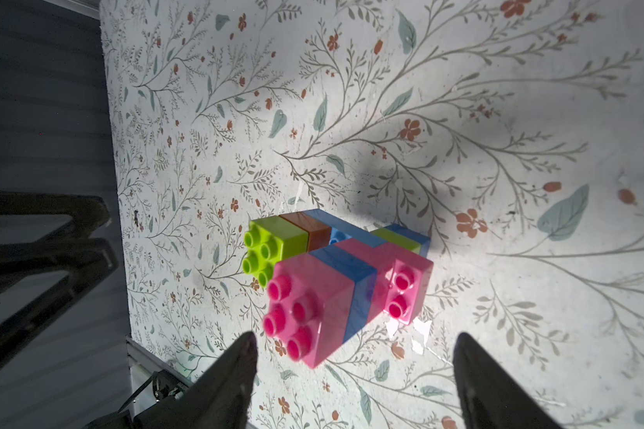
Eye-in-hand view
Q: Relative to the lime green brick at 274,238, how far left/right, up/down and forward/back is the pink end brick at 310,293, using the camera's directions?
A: 29 millimetres to the right / 15 millimetres down / 43 millimetres back
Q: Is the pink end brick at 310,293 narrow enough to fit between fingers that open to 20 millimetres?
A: no
